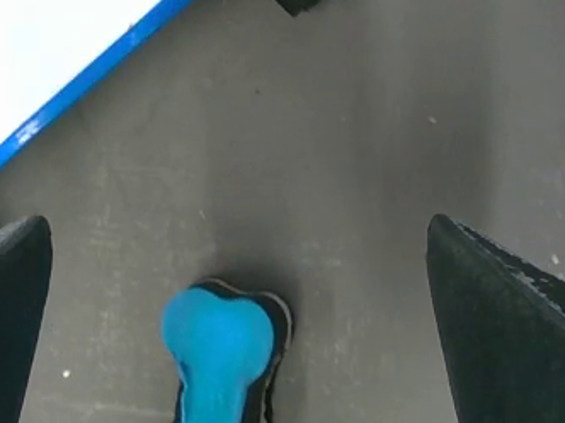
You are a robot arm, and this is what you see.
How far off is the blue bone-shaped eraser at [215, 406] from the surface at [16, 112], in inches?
4.4 in
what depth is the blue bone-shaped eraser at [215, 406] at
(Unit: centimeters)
20.4 cm
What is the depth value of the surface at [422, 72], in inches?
7.8 in
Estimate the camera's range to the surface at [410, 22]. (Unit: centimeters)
19.7 cm
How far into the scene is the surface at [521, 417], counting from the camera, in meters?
0.099 m
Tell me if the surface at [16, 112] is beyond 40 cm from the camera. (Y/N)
N
